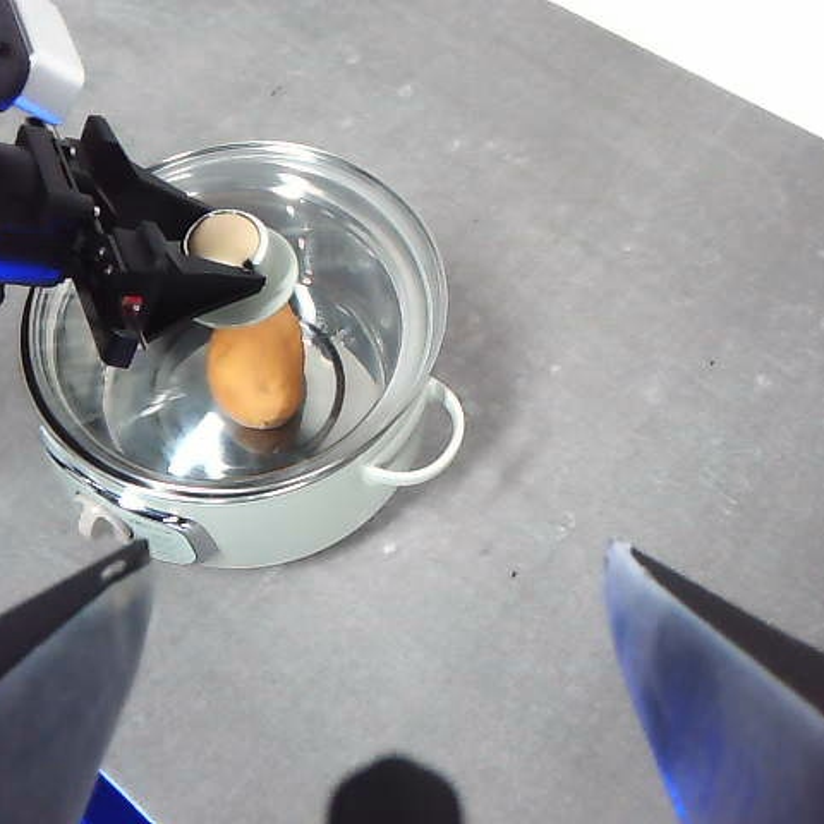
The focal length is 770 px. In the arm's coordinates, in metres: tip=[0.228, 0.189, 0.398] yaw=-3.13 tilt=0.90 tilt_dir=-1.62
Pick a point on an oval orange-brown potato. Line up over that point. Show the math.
Oval orange-brown potato: at (261, 368)
Going straight down, the gripper lands at: (327, 777)
Error right in the picture ~ -0.053 m
Error up in the picture ~ 0.216 m
Picture right, in the arm's axes = (cos(yaw), sin(yaw)) = (cos(-3.13), sin(-3.13)) = (-1.000, -0.012)
Picture up, in the arm's axes = (-sin(yaw), cos(yaw)) = (0.012, -1.000)
Move = error right * picture right + error up * picture up = -0.053 * (-1.000, -0.012) + 0.216 * (0.012, -1.000) = (0.056, -0.215) m
Target = tip + move = (0.228, 0.189) + (0.056, -0.215) = (0.284, -0.026) m
Length of the move = sqrt(0.056**2 + (-0.215)**2) = 0.222 m
Already lined up (within 0.02 m)? 0.222 >= 0.02, so no
